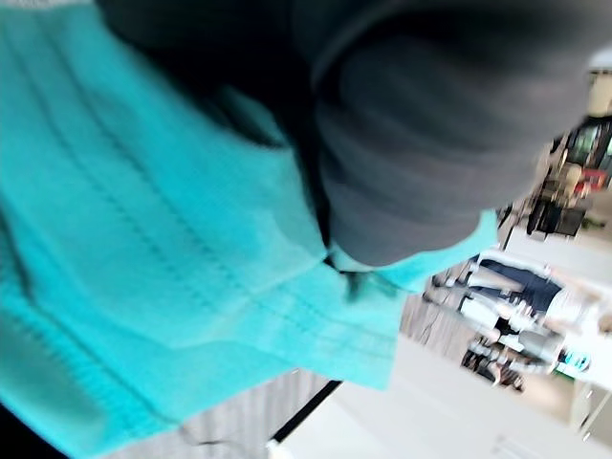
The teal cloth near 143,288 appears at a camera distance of 8 cm.
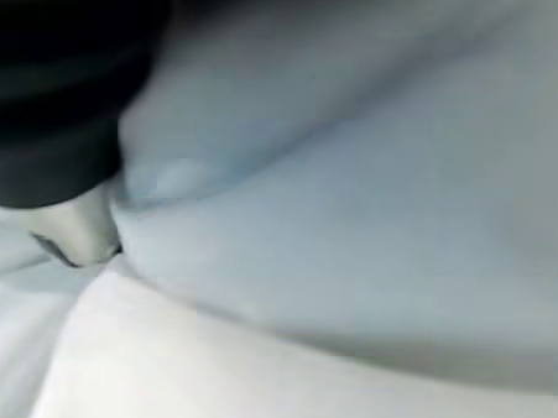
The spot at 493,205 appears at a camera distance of 9 cm.
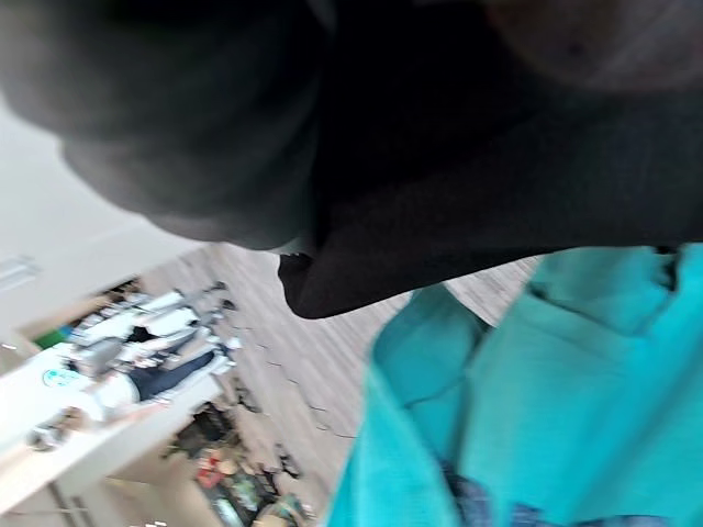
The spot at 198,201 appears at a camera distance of 8 cm.
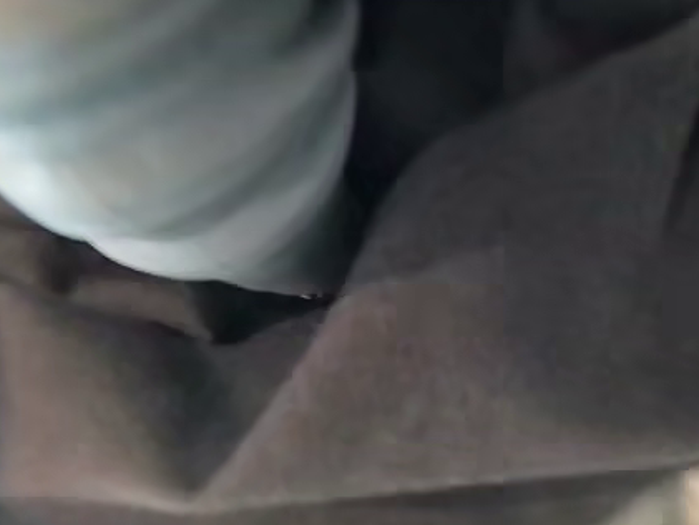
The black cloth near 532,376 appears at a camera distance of 7 cm.
